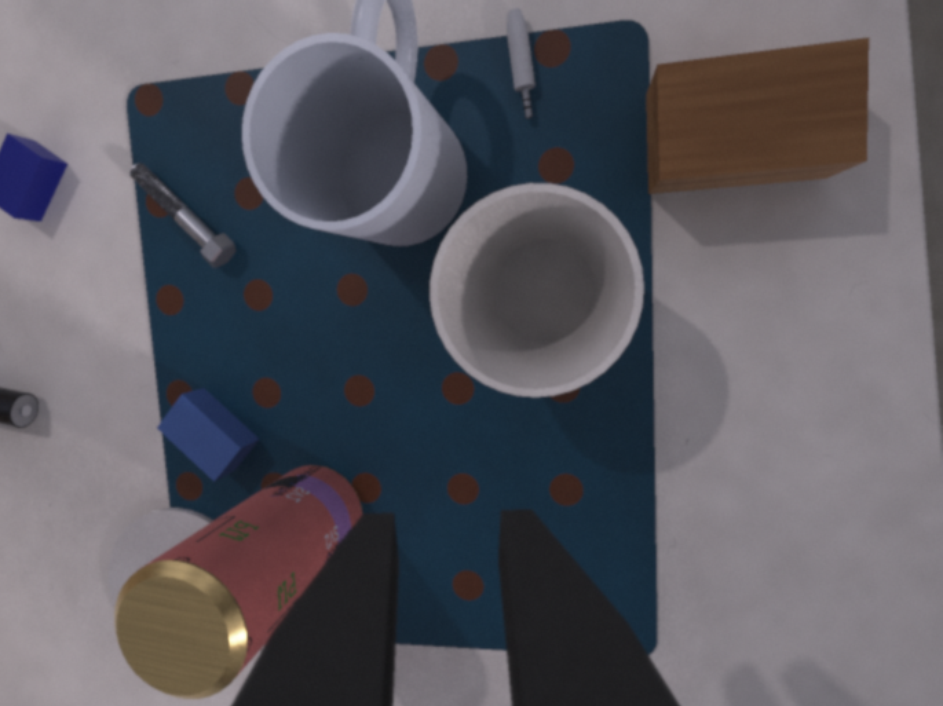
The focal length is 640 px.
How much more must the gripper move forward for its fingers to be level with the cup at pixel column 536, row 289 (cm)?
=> It's 18.8 cm.
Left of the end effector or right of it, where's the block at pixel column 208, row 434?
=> The answer is left.
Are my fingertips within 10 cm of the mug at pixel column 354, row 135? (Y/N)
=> N.
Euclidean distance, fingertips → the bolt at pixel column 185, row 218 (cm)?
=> roughly 27.2 cm
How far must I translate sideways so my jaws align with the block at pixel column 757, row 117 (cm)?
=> Best guess: 12.5 cm right.
